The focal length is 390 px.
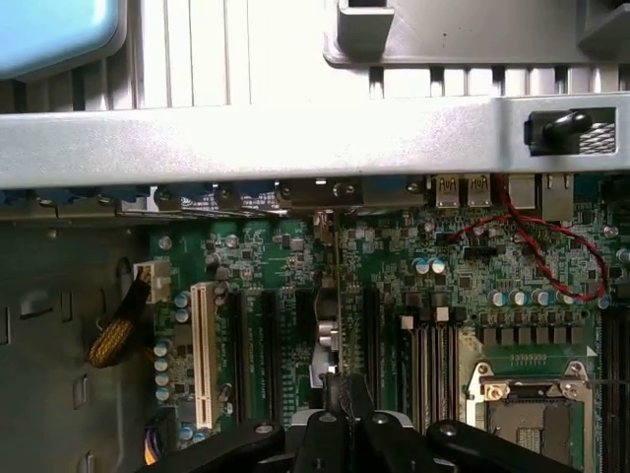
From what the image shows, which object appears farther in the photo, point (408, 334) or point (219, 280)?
point (219, 280)

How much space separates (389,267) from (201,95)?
0.541 ft

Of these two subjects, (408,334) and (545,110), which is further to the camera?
(408,334)

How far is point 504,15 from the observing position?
9.53 inches

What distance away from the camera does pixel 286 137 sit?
8.5 cm

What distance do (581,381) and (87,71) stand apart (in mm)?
371

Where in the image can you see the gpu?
(337,295)

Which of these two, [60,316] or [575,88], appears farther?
[575,88]

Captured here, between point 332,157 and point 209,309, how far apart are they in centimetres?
17.1

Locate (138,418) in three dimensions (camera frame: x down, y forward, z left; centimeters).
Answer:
(10.7, 23.3, 10.7)

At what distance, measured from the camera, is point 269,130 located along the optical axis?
0.085m

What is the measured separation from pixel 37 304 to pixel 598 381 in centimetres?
29.1

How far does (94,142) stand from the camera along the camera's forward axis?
86 millimetres

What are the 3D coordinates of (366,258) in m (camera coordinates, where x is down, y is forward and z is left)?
(0.011, 0.238, -0.032)

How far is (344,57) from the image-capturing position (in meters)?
0.247

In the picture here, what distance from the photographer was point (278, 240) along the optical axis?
239 millimetres

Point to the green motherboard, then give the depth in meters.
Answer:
[414,287], 0.238 meters

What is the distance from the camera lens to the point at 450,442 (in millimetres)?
92

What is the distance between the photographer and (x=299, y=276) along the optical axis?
240 mm
